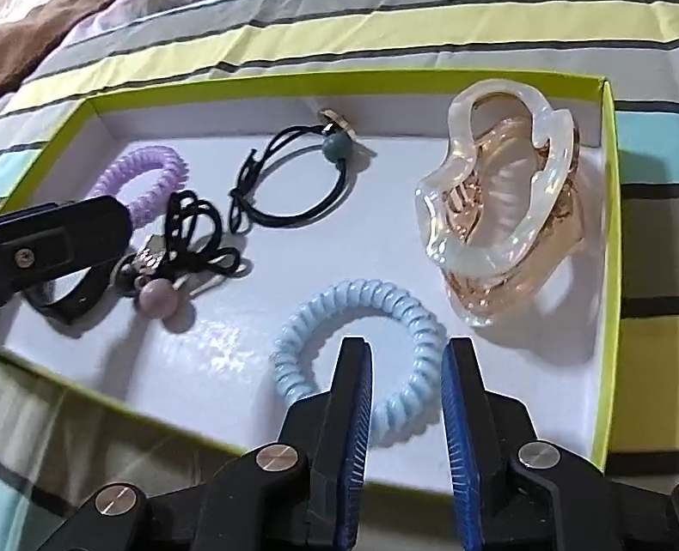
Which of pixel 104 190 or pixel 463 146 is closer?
pixel 463 146

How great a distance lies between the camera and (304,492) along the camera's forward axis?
7.9 centimetres

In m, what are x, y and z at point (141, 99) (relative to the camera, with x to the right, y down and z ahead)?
(-0.110, -0.092, 0.262)

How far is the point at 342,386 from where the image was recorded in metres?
0.103

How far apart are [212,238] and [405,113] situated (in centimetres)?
9.4

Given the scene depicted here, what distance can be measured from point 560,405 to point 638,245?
0.215 ft

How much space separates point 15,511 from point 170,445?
8.5cm

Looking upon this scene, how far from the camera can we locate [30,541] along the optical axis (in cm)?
16.4

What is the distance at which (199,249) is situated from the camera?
21.9cm

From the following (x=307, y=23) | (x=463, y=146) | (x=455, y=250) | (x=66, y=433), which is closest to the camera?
(x=455, y=250)

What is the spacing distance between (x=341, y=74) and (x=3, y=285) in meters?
0.154

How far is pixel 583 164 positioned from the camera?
0.185 m

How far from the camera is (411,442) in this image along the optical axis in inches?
5.88

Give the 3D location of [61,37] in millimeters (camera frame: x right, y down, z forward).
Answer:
(-404, -320, 618)

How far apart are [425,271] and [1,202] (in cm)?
29.5

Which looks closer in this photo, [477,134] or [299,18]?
[477,134]

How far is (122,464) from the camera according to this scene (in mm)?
174

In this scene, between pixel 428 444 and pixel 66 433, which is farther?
pixel 66 433

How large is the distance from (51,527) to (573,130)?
0.754ft

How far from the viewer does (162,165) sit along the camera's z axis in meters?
0.259

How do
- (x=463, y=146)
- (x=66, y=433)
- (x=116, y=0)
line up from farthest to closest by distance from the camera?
(x=116, y=0) > (x=66, y=433) > (x=463, y=146)

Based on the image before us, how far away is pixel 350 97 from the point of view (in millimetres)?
217

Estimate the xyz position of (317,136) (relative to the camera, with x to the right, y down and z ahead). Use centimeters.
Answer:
(-1.1, -6.4, 23.9)
